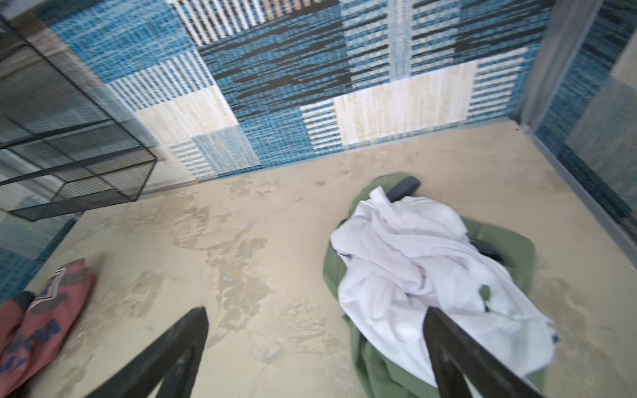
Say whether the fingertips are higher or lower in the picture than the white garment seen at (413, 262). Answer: lower
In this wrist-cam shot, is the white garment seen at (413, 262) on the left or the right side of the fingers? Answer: right
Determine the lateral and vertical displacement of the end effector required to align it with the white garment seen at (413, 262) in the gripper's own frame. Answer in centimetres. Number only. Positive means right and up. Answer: [10.8, -8.0]
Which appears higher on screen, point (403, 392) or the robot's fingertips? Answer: the robot's fingertips
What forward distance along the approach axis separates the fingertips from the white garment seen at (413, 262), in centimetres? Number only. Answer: 12.2
